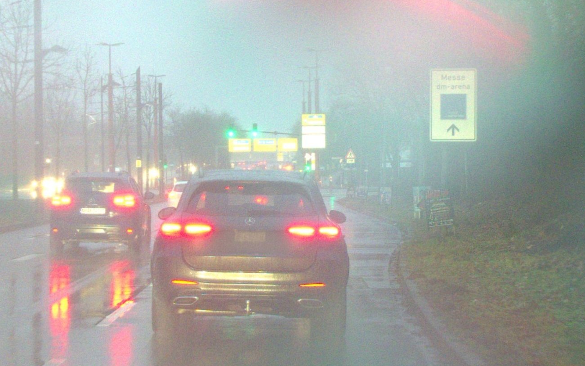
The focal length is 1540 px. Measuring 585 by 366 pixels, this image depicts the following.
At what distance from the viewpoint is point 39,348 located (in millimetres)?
13441

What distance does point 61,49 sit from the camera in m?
50.5

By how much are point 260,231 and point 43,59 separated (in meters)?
38.2

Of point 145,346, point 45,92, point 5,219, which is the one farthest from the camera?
point 45,92

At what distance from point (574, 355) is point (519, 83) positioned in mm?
24023

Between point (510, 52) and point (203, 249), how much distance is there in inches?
924

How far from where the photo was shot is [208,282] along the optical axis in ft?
44.7

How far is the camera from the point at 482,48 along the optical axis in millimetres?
36170

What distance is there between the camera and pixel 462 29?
119ft

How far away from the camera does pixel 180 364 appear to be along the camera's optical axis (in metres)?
13.6

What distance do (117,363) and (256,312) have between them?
1.30 meters

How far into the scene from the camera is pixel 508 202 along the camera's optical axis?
119 feet

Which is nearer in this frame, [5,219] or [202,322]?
[202,322]

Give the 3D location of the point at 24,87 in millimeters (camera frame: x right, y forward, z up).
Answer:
(-8963, 51356, 3187)

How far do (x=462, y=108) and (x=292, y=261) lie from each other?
23076 millimetres

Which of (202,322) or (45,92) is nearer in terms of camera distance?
(202,322)

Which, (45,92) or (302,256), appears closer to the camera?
(302,256)

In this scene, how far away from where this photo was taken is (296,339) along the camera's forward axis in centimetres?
1361

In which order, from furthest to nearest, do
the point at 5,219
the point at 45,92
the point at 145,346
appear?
1. the point at 45,92
2. the point at 5,219
3. the point at 145,346

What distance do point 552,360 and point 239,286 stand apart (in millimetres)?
2954

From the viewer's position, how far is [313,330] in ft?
44.7

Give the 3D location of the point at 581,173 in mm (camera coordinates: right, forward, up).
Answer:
(6711, 36029, 212)

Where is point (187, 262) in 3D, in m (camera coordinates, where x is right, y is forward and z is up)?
(-0.93, 13.64, -0.70)
